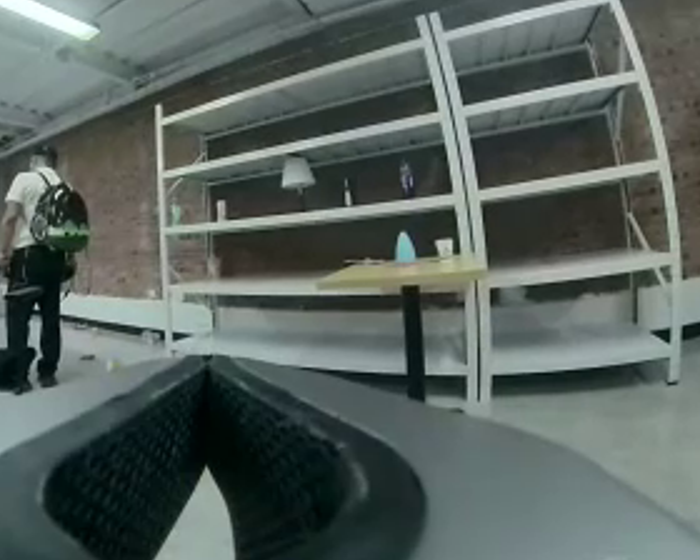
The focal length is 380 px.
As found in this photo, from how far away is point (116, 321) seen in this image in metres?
3.510

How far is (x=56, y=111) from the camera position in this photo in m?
3.631

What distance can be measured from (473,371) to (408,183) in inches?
39.61

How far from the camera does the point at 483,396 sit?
2.014 metres

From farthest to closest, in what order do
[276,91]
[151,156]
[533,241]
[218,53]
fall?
[151,156] > [218,53] > [533,241] > [276,91]

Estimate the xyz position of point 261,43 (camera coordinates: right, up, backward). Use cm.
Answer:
(-63.1, 192.9, -266.7)

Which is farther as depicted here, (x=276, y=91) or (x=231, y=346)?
(x=231, y=346)

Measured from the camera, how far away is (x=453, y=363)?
7.055 feet

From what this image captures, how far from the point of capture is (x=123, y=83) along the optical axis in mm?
3011

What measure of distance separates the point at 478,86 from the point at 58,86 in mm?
4314

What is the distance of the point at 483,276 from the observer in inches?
52.63

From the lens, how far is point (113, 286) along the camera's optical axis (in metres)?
3.514

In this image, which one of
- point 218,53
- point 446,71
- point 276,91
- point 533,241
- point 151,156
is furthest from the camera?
point 151,156

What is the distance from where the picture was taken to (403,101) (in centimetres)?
251.3

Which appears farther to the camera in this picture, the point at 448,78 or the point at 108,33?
the point at 108,33

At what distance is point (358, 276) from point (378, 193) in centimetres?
131.6

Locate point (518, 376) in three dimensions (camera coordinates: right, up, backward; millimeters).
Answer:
(956, -556, -2275)

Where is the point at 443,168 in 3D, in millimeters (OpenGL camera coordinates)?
(645, 703, -2545)

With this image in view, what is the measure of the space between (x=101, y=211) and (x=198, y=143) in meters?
1.526

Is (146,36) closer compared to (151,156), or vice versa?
(146,36)

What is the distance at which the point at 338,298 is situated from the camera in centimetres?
291.7

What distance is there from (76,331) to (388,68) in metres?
3.844

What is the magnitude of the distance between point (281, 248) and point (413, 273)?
169.1 centimetres
